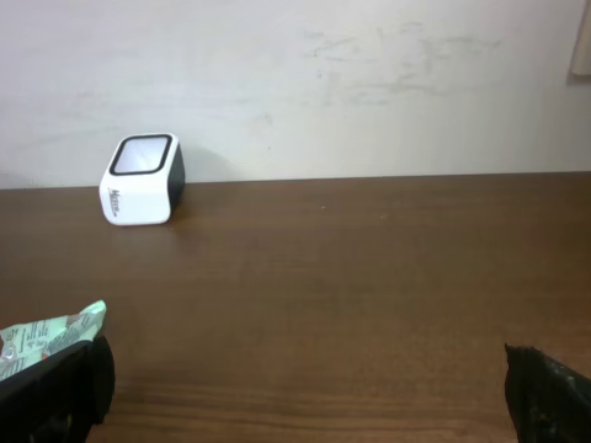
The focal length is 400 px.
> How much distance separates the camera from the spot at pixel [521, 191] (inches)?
Roughly 21.9 in
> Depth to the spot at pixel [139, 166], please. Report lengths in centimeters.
Roughly 54.0 cm
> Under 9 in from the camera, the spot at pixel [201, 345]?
No
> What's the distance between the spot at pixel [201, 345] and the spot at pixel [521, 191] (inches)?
Roughly 18.8 in
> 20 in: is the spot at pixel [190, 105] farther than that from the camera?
Yes
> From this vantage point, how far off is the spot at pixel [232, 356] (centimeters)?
Roughly 32.9 cm
